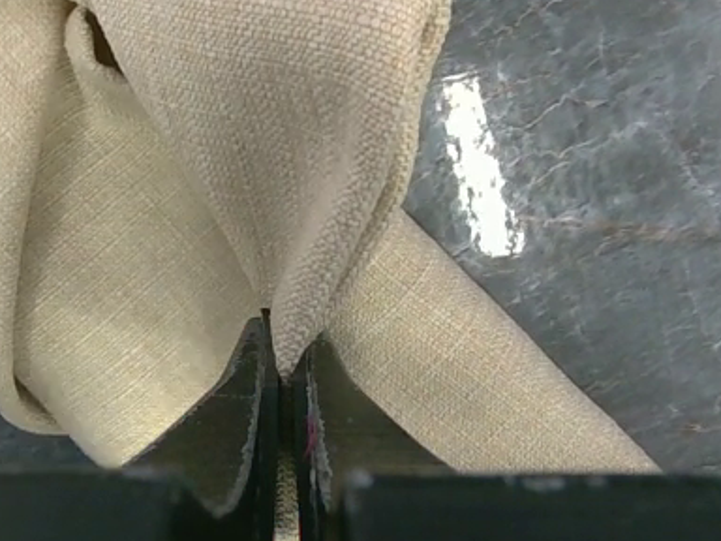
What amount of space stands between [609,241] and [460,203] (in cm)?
3.5

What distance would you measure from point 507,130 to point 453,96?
0.014 metres

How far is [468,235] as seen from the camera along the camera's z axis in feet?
0.554

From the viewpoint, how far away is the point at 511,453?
0.566ft

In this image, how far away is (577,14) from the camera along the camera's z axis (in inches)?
6.12

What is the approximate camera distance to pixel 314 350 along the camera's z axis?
12.7 centimetres

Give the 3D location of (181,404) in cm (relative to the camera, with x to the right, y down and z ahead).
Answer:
(-4.2, 3.1, 16.9)

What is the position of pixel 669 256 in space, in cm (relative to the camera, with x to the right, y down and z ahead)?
(7.0, -0.3, 17.4)

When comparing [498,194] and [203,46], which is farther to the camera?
[498,194]

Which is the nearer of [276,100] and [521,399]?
[276,100]

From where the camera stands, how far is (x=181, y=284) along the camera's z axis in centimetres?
16.7

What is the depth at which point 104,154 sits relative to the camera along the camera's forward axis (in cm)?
15.9

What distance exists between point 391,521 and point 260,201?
11.4 cm

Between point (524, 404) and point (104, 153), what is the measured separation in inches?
4.36

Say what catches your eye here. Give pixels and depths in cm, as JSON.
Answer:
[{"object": "napkin", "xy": [211, 66], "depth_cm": 13.4}]

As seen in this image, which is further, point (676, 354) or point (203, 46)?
point (676, 354)

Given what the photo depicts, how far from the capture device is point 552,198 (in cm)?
16.8

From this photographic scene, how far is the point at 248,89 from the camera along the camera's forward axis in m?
0.133
